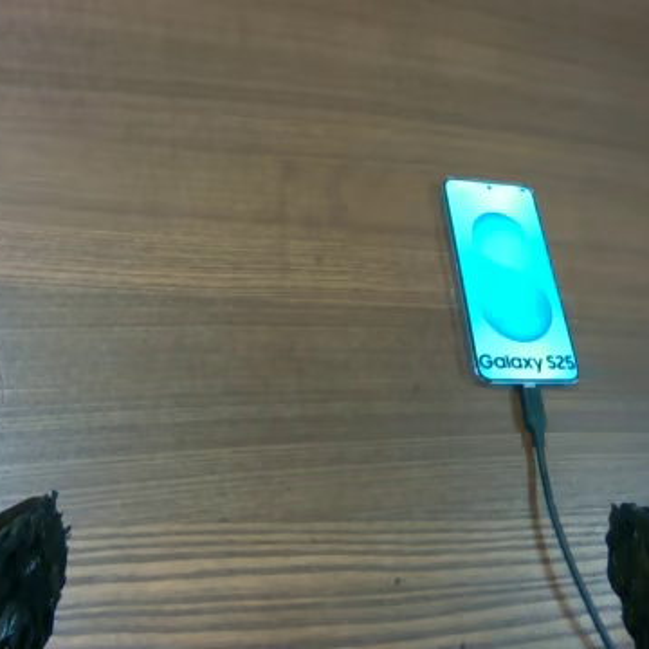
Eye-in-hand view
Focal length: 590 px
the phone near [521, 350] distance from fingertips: 0.277 metres
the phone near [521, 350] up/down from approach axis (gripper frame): 0.095 metres down
